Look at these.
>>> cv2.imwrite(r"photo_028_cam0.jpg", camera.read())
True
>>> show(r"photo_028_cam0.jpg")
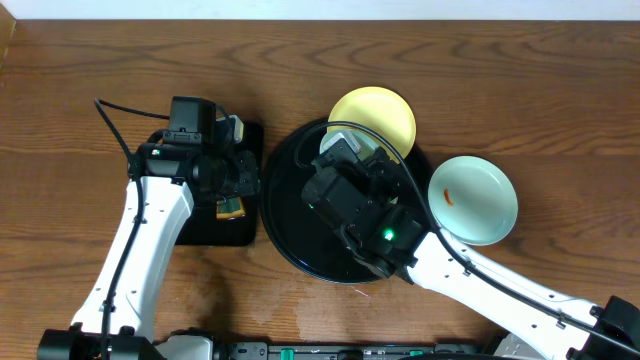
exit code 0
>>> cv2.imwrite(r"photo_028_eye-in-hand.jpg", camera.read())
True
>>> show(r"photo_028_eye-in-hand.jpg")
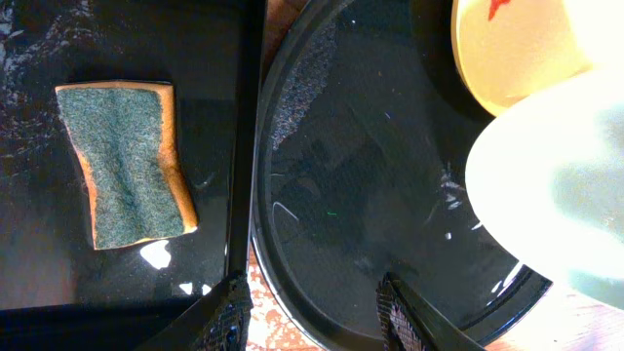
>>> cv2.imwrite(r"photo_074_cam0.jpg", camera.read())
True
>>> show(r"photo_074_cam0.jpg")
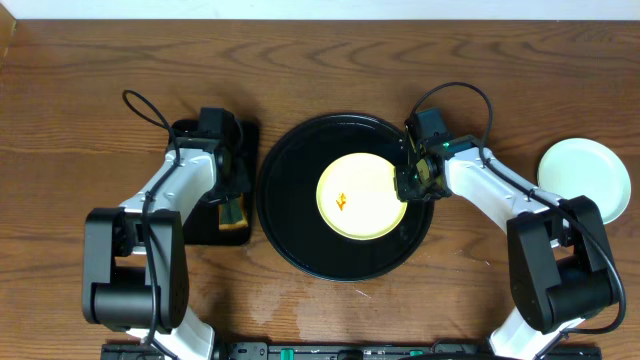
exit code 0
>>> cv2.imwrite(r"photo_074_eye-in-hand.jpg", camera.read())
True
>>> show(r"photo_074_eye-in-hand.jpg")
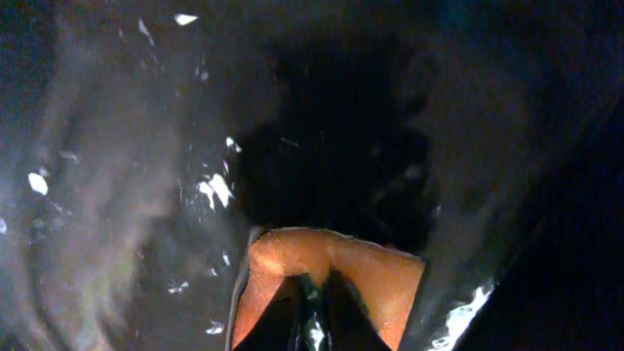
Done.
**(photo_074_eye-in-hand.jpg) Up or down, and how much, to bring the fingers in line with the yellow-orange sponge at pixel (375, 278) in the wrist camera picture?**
8 mm up in the tool frame.

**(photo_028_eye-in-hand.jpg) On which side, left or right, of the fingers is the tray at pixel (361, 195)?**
Should be right.

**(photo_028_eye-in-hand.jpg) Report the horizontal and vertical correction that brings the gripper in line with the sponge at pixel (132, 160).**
You'd go 100 mm left and 4 mm up.

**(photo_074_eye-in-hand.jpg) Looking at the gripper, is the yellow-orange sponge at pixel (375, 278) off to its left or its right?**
From what I can see, right.

